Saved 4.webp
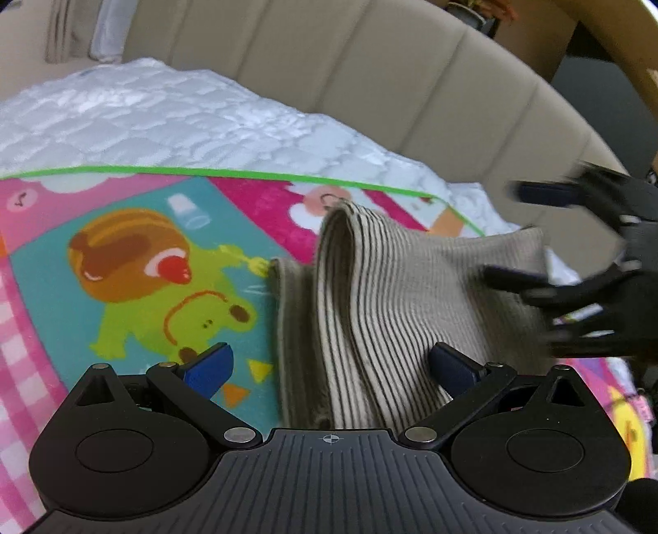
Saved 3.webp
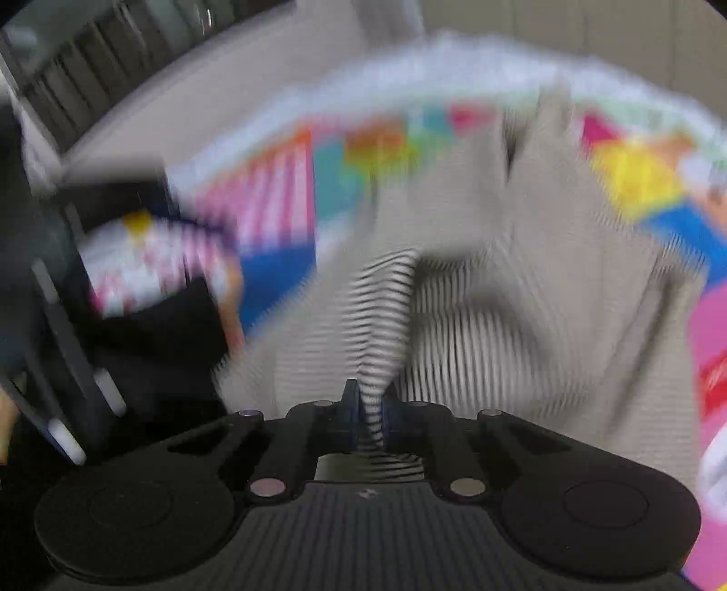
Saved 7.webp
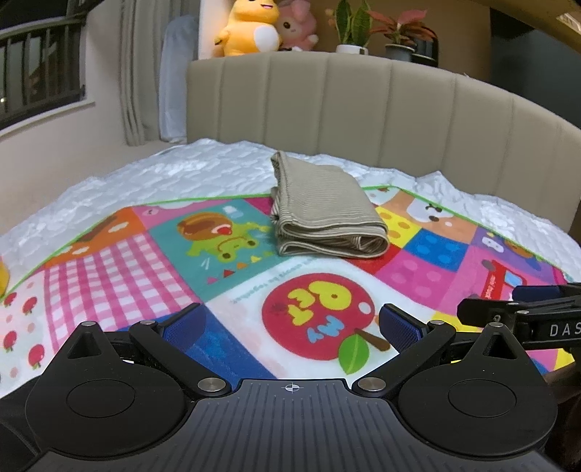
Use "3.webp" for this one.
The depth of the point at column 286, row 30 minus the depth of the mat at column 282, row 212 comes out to 31.9 in.
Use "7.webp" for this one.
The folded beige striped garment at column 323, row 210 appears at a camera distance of 12.2 in.
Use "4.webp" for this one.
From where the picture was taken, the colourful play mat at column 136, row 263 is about 6.7 in away.
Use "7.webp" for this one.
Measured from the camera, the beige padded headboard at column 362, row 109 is 26.0 in away.
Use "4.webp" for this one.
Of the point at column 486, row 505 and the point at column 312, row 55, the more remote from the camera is the point at column 312, row 55.
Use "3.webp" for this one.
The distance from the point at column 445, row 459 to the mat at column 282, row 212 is 12.4 in.
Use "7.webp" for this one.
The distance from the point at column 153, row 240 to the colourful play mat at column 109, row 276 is 3.8 in.
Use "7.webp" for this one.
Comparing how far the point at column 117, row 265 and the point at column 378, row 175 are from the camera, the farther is the point at column 378, row 175.
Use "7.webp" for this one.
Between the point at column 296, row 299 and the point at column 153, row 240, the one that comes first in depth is the point at column 296, row 299.
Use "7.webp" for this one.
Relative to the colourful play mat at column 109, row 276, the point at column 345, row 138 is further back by 16.5 in.
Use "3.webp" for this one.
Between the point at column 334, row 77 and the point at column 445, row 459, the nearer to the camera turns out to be the point at column 445, row 459.
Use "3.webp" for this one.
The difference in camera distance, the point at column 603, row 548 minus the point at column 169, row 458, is -1.0 in.
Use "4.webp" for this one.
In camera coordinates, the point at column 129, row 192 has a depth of 8.1 in.
